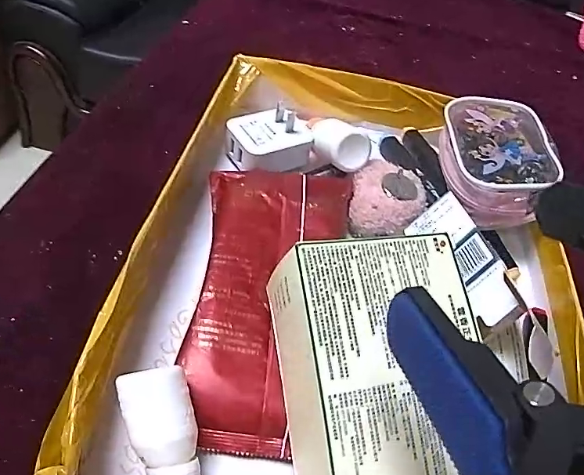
### Do you think the white charger plug or the point at (434, 325) is closer to the camera? (Use "none" if it's out of view.)
The point at (434, 325)

### What's the camera's distance to the point at (576, 236)?
0.132 meters

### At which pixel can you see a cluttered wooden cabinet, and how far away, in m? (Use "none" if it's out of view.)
none

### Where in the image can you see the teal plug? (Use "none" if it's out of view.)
none

### Find the pink plush and give the pixel. (Use "none" if it's out of view.)
(384, 199)

